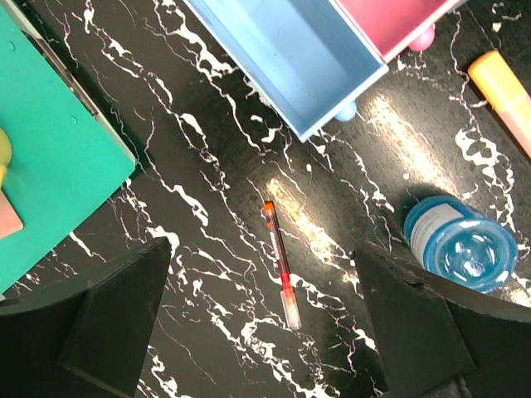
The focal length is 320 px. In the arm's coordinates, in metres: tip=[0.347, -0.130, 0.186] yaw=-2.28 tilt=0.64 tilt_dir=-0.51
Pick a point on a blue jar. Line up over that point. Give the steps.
Blue jar: at (460, 245)
Going straight down, the gripper lands at: (290, 180)
Error right in the picture ≈ 0.133 m
Error up in the picture ≈ -0.031 m
Picture right, in the arm's axes = (cos(yaw), sin(yaw)) = (cos(-2.28), sin(-2.28)) = (-0.651, -0.759)
Picture up, in the arm's axes = (-sin(yaw), cos(yaw)) = (0.759, -0.651)
Move = error right × picture right + error up × picture up = 0.133 × (-0.651, -0.759) + (-0.031) × (0.759, -0.651) = (-0.110, -0.081) m
New position = tip + move = (0.347, -0.130) + (-0.110, -0.081) = (0.237, -0.211) m
Distance to move = √((-0.110)² + (-0.081)²) = 0.137 m
Lined up to begin with (within 0.02 m)? 0.137 ≥ 0.02, so no
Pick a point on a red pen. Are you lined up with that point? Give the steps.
Red pen: at (280, 265)
Going straight down, the gripper lands at: (290, 180)
Error right in the picture ≈ -0.007 m
Error up in the picture ≈ -0.089 m
Picture right, in the arm's axes = (cos(yaw), sin(yaw)) = (cos(-2.28), sin(-2.28)) = (-0.651, -0.759)
Picture up, in the arm's axes = (-sin(yaw), cos(yaw)) = (0.759, -0.651)
Move = error right × picture right + error up × picture up = -0.007 × (-0.651, -0.759) + (-0.089) × (0.759, -0.651) = (-0.063, 0.063) m
New position = tip + move = (0.347, -0.130) + (-0.063, 0.063) = (0.284, -0.067) m
Distance to move = √((-0.063)² + 0.063²) = 0.089 m
Lined up (within 0.02 m)? 0.089 ≥ 0.02, so no
